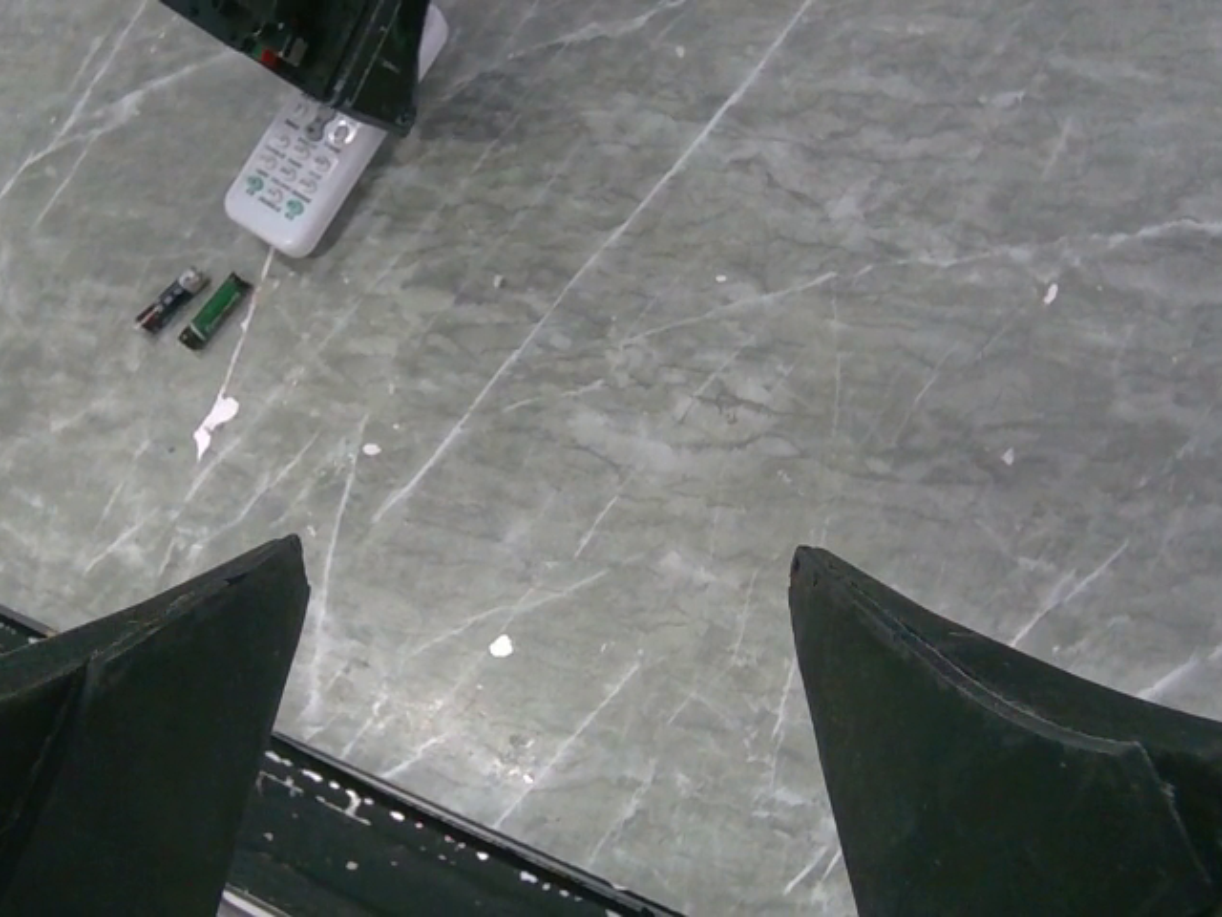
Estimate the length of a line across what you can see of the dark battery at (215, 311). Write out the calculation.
Physical span: about 4.0 cm
Edges: (188, 345), (242, 281)
Span in the image = sqrt((242 - 188)^2 + (345 - 281)^2) = 84 px
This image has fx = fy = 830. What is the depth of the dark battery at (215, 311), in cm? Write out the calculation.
Depth = focal length * physical span / span in the image = 830 * 4.0 / 84 = 39.5 cm
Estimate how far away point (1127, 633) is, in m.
0.305
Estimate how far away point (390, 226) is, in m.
0.388
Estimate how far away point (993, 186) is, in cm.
33.4
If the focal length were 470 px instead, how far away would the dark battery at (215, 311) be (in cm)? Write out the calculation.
Depth = focal length * physical span / span in the image = 470 * 4.0 / 84 = 22.4 cm
